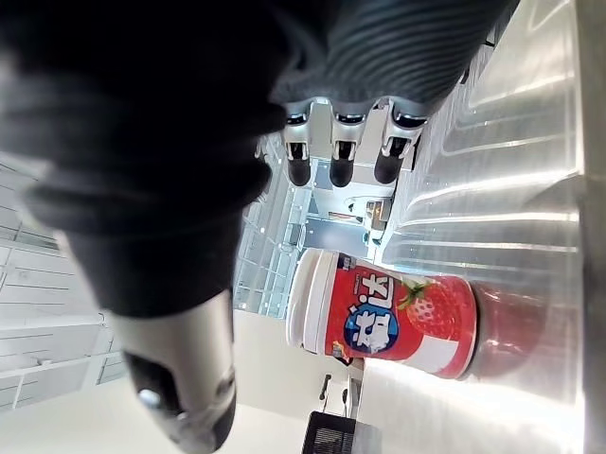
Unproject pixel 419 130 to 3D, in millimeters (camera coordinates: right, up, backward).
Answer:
(59, 51, -136)

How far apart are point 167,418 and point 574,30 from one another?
188 mm

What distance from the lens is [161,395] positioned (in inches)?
2.77

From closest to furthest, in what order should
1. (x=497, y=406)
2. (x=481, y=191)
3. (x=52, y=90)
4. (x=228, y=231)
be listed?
1. (x=52, y=90)
2. (x=228, y=231)
3. (x=497, y=406)
4. (x=481, y=191)

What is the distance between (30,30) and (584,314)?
0.135 meters

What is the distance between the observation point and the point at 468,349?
12.7cm

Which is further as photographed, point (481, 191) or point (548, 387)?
point (481, 191)

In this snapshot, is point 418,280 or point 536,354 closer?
point 536,354

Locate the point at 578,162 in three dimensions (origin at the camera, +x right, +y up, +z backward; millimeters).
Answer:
(94, 25, -93)

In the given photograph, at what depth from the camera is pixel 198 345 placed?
68 millimetres

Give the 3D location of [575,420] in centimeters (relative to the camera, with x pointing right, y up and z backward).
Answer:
(7.5, -4.9, -7.4)

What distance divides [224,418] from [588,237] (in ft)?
0.393

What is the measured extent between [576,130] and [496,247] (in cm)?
6.1

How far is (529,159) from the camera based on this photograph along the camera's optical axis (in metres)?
0.125

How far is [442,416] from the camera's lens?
0.543ft

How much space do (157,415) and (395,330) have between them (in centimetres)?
10.0

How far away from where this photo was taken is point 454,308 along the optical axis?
0.130 meters

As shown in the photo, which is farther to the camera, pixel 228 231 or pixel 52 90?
pixel 228 231

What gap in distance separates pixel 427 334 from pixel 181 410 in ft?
0.346

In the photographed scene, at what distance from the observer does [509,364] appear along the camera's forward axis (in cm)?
11.0

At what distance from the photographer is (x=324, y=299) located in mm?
134

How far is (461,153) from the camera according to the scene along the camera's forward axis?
9.45 inches

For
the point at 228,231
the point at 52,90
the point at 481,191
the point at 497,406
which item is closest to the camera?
the point at 52,90
